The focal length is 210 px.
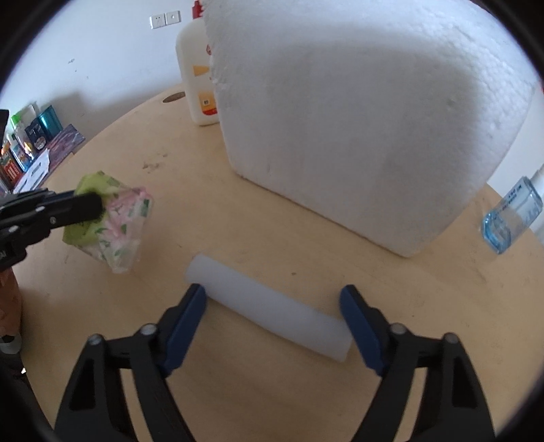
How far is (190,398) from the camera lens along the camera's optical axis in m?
0.08

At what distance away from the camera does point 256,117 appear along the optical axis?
3.74 inches

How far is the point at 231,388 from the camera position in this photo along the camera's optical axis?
0.274 ft

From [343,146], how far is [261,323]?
95 mm

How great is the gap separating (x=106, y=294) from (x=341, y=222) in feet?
0.55

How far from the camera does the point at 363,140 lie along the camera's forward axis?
0.07 meters

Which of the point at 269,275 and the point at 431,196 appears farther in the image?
the point at 269,275

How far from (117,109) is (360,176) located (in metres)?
1.15

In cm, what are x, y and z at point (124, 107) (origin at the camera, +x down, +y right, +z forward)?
(-61.8, -73.8, 70.2)

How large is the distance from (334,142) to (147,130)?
10.84 inches

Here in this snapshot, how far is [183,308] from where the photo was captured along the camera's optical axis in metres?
0.09

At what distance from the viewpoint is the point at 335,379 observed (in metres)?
0.09

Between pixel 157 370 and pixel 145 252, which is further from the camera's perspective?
pixel 145 252

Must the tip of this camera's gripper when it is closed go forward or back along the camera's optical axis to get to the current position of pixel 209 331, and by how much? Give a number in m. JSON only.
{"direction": "back", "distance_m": 0.028}

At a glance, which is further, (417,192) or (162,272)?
(162,272)

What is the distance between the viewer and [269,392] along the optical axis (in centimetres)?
8.2

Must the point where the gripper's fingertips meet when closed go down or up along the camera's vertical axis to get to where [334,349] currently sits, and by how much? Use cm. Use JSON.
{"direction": "down", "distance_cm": 2.5}

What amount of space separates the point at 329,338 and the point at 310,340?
1.0 centimetres

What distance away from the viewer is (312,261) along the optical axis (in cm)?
12.3

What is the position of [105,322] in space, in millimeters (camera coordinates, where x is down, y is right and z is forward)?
(62, -114, 98)

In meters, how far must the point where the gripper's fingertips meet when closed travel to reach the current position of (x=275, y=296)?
0.02

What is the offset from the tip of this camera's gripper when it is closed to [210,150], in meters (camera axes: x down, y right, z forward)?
(-0.117, -0.063, 0.059)

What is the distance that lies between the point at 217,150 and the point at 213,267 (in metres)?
0.12

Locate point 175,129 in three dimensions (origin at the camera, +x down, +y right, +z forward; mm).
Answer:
(-130, -123, 221)

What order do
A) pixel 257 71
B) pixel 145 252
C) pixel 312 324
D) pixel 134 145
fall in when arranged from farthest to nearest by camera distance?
pixel 134 145
pixel 145 252
pixel 312 324
pixel 257 71

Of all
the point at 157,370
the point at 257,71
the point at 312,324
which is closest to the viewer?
the point at 157,370

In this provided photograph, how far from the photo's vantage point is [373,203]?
0.09 metres
